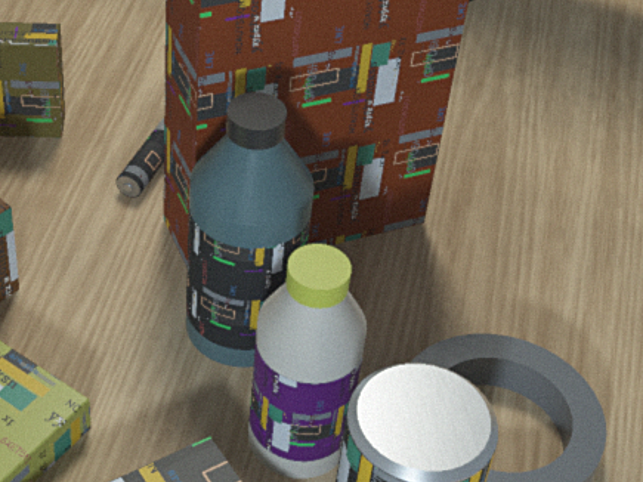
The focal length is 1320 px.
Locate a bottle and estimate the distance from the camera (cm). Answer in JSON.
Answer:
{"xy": [243, 226], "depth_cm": 67.2}

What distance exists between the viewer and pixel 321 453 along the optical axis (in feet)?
2.26

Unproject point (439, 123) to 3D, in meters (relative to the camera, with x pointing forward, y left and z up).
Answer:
(0.787, -0.070, 0.069)

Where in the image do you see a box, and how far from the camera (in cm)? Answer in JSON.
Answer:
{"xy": [2, 79], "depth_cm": 83.6}

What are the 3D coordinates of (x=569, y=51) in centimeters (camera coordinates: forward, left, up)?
(99.3, -18.3, 14.1)

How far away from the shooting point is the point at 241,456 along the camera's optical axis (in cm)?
70.7

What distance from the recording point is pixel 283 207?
67.5 cm

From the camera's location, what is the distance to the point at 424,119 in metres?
0.78

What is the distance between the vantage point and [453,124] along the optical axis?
0.92 m

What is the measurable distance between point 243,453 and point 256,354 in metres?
0.07

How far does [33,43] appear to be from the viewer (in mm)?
820

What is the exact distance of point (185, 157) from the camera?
745 millimetres

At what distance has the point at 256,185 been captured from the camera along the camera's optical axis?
667 millimetres
